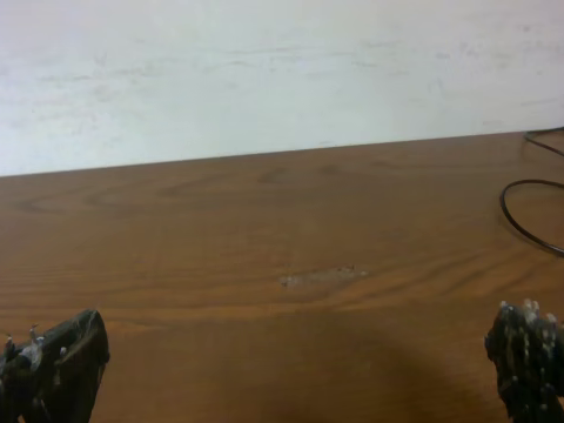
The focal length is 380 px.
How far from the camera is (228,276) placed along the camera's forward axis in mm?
370

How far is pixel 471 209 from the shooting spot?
436 mm

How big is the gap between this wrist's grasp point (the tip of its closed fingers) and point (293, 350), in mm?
210

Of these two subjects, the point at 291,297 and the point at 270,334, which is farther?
the point at 291,297

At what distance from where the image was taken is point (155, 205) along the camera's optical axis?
1.644ft

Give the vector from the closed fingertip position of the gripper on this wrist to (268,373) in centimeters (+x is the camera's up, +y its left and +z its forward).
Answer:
(-8.3, 1.2, 18.2)

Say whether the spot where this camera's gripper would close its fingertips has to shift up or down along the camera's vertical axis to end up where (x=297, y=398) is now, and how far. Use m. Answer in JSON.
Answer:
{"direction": "down", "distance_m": 0.093}

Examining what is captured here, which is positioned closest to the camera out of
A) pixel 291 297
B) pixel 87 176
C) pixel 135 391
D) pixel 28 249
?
pixel 135 391

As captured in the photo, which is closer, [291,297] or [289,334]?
[289,334]

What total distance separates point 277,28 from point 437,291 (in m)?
0.404

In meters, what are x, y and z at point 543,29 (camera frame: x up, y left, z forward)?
(0.267, -0.385, 0.544)

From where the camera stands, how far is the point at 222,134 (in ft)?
1.958

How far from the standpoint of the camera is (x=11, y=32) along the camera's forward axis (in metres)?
0.512

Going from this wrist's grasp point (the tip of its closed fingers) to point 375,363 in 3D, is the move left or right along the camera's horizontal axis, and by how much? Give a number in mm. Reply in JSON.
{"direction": "right", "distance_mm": 66}

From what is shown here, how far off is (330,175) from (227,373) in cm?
32.4

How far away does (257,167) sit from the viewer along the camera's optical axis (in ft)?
1.881

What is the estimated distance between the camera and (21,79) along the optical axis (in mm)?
542

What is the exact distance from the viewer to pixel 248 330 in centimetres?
31.3

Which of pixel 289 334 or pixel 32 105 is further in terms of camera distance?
pixel 32 105

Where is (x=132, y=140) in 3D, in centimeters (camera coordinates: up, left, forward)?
(11.0, 23.2, 59.5)

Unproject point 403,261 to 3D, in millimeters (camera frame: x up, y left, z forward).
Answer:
(-49, -119, 370)

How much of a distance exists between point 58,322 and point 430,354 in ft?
1.021

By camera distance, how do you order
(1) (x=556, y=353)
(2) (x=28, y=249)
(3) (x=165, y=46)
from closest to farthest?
(1) (x=556, y=353) → (2) (x=28, y=249) → (3) (x=165, y=46)

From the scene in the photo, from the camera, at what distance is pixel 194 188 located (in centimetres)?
53.2

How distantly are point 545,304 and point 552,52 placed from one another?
0.450 metres

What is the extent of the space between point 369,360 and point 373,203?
225mm

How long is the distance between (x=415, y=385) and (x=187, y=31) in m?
0.503
